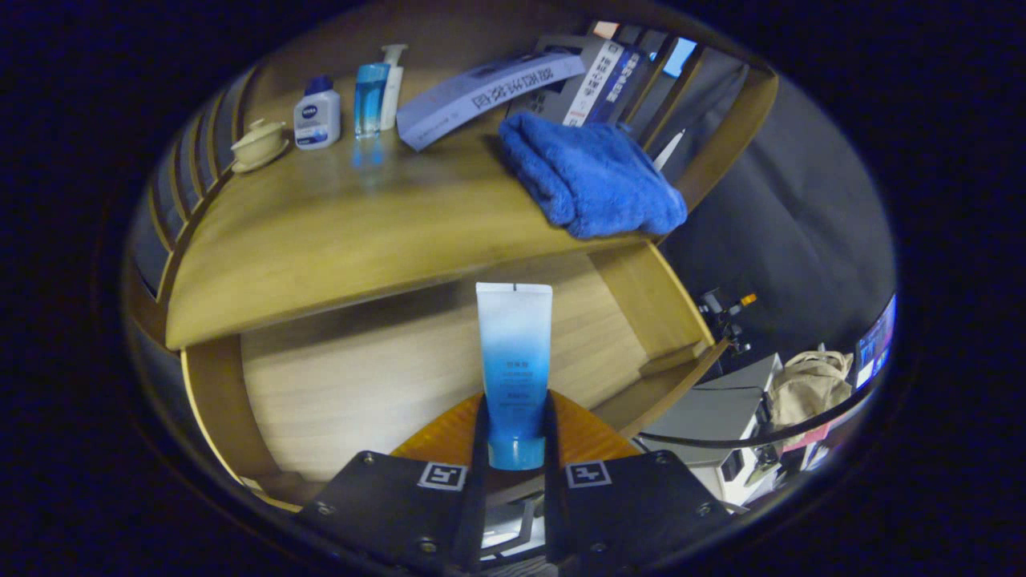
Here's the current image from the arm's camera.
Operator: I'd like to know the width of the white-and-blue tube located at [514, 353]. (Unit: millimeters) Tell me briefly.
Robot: Maybe 32 mm.
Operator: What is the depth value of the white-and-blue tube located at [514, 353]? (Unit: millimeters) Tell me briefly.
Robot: The depth is 121 mm.
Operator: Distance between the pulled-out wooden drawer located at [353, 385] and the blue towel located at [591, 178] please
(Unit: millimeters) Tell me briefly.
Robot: Close to 305 mm.
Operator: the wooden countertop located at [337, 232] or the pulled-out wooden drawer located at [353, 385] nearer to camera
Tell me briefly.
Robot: The wooden countertop, by the look of it.
